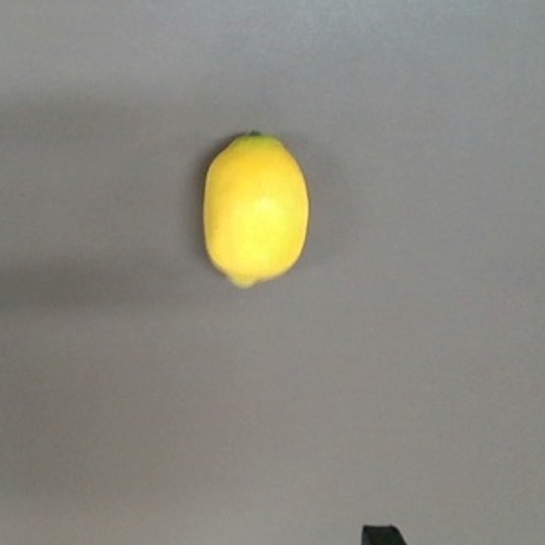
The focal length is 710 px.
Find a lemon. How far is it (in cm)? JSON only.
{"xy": [255, 182], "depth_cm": 39.0}
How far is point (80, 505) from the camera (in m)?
0.518
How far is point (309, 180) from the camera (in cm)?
44.0
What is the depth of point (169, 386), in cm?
48.5
